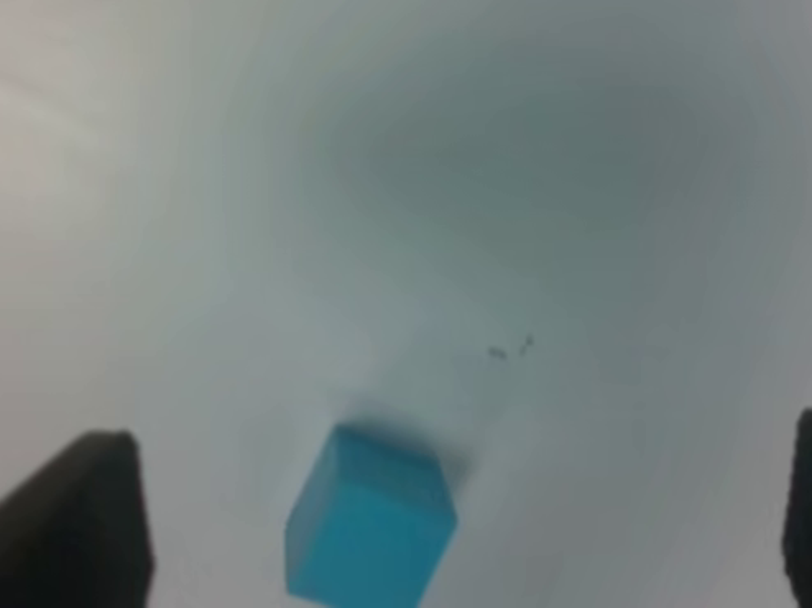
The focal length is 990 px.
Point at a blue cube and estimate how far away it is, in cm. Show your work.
Pixel: (372, 518)
Edges: (301, 492), (441, 558)
Size in the image = sqrt((441 - 301)^2 + (558 - 492)^2) = 155 px
Physical size ≈ 5.1 cm
Distance = focal length * physical size / size in the image = 990 * 5.1 / 155 = 32.6 cm
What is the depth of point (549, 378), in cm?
33.9
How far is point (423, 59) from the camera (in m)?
0.308
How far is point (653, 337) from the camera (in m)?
0.341
